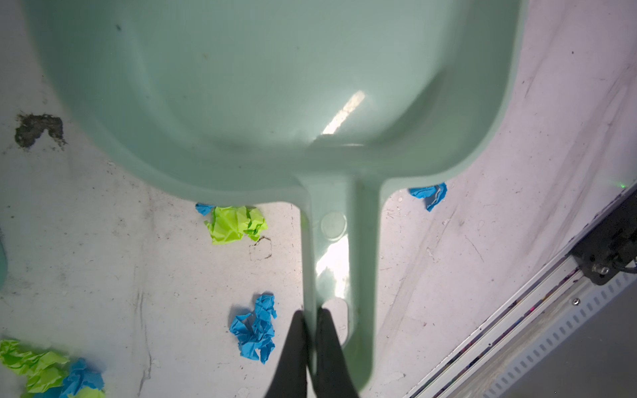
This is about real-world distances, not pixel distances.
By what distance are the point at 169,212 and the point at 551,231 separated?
0.384 metres

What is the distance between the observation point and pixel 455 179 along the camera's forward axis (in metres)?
0.214

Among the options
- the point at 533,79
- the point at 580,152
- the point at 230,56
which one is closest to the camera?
the point at 230,56

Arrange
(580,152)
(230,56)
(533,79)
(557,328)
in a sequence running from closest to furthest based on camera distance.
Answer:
(230,56) → (533,79) → (580,152) → (557,328)

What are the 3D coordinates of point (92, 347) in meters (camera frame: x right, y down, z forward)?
(-0.202, 0.124, 0.197)

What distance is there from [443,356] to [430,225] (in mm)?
174

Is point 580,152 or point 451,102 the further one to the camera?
point 580,152

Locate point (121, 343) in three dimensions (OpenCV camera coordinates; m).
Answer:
(-0.179, 0.123, 0.201)

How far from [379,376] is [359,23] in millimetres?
326

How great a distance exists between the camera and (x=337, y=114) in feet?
0.330

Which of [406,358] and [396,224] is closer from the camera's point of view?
[396,224]

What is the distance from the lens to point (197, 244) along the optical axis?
187 millimetres

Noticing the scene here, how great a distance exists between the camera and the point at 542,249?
26.0 centimetres

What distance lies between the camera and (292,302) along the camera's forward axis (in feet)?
0.725

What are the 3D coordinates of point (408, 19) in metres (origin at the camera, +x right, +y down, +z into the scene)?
(0.038, -0.072, 0.096)

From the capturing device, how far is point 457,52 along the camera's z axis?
97 mm

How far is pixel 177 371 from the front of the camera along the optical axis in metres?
0.221

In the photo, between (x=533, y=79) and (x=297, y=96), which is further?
(x=533, y=79)

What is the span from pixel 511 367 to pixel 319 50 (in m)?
0.435

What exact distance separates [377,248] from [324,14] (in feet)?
0.288

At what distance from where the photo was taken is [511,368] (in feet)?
1.034

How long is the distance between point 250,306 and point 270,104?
184 mm

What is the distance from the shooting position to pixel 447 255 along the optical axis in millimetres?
238
